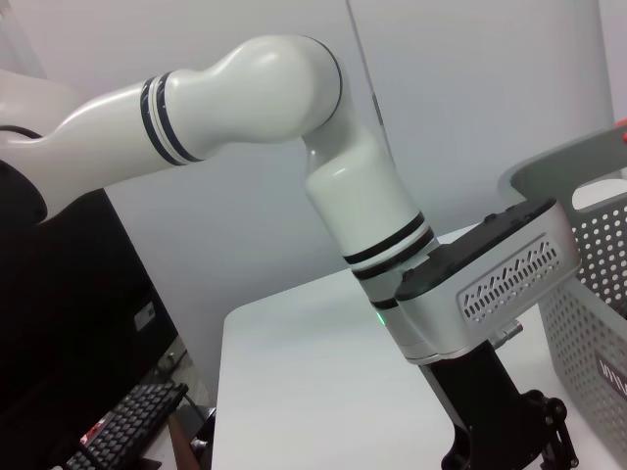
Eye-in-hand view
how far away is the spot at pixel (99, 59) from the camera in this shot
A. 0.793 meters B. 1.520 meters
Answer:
A
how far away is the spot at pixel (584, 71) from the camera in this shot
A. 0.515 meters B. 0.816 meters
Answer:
B
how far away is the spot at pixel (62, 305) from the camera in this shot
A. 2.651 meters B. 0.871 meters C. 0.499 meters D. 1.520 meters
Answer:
B
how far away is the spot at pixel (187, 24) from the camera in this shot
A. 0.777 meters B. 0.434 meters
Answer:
A
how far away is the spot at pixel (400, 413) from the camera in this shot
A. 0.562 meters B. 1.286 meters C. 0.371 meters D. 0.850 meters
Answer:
A
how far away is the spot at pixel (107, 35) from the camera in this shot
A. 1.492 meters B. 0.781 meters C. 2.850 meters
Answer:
B
